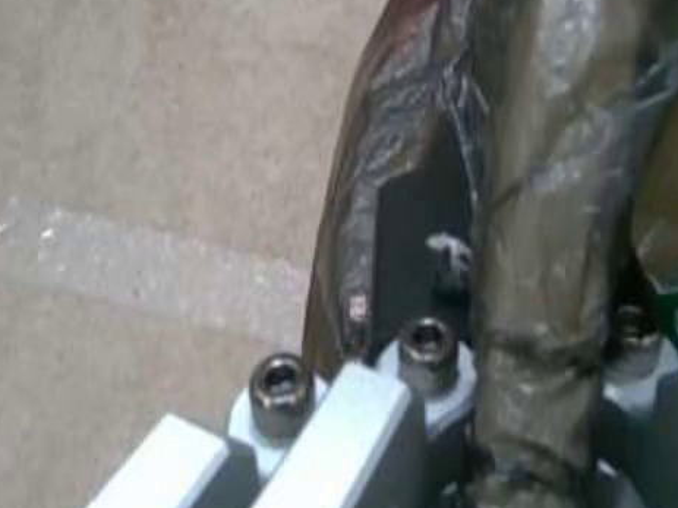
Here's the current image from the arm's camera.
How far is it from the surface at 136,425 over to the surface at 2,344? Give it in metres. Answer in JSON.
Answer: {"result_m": 0.088}
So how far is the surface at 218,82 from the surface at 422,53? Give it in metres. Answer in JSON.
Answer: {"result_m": 0.375}
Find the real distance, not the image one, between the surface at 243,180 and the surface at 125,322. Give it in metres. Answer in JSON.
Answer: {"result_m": 0.104}
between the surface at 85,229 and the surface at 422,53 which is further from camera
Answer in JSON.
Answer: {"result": "surface at 85,229"}
